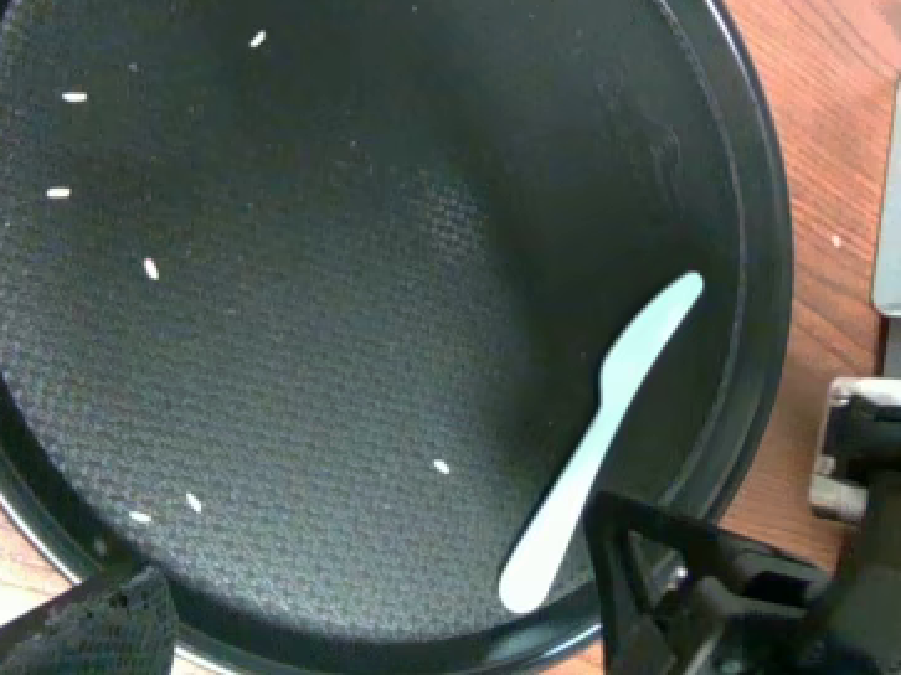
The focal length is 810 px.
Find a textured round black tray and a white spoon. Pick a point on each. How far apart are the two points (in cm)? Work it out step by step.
Textured round black tray: at (418, 179), depth ~ 32.0 cm
White spoon: at (639, 346), depth ~ 37.7 cm
Gap across the image ~ 11.6 cm
Depth gap = 37.7 - 32.0 = 5.7 cm
Straight-line distance = sqrt(gap across the image**2 + depth gap**2) = sqrt(11.6**2 + 5.7**2) = 12.9 cm
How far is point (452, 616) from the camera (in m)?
0.317
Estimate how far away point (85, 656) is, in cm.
7.8
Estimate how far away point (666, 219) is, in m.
0.390
